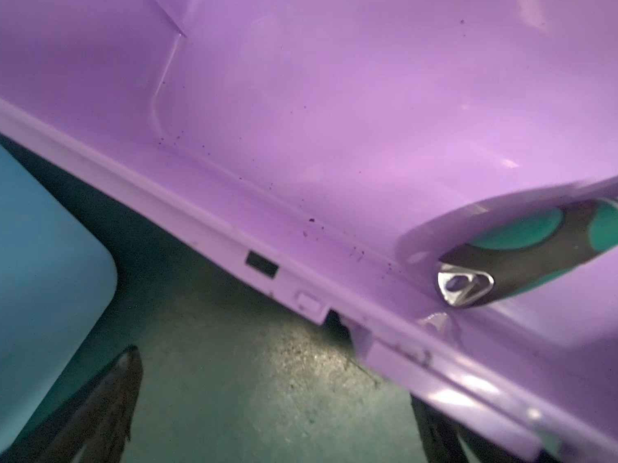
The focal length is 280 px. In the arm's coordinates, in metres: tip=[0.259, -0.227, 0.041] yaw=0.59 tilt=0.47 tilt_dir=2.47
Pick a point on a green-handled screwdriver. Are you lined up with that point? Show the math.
Green-handled screwdriver: at (522, 244)
Going straight down, the gripper lands at: (285, 326)
Gap right in the image ≈ 0.085 m
Gap up in the image ≈ 0.039 m
Image right, in the arm's axes = (cos(yaw), sin(yaw)) = (cos(0.59), sin(0.59)) = (0.831, 0.556)
Image up, in the arm's axes = (-sin(yaw), cos(yaw)) = (-0.556, 0.831)
Move = gap right × image right + gap up × image up = 0.085 × (0.831, 0.556) + 0.039 × (-0.556, 0.831) = (0.049, 0.080) m
Goal = tip + move = (0.259, -0.227) + (0.049, 0.080) = (0.308, -0.147) m
Length of the move = √(0.049² + 0.080²) = 0.094 m
Lined up (within 0.02 m)? 0.094 ≥ 0.02, so no
